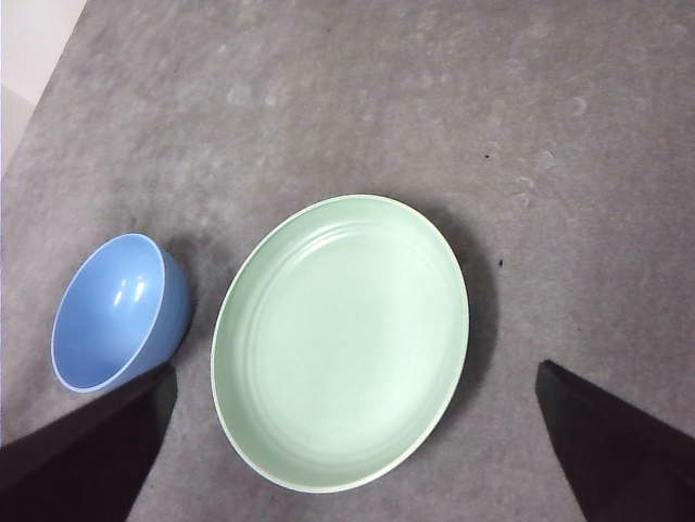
The depth of the spot at (365, 426) is 0.316 m.
Out of the spot at (396, 433) and the spot at (368, 48), the one further from the camera is the spot at (368, 48).
From the viewpoint of this photo, the spot at (369, 489) is 0.302 m away.
The distance from the spot at (368, 48) to the spot at (666, 312) is 0.331 m.
The direct distance between the spot at (603, 184) and the spot at (369, 489) works out to 0.236 m.
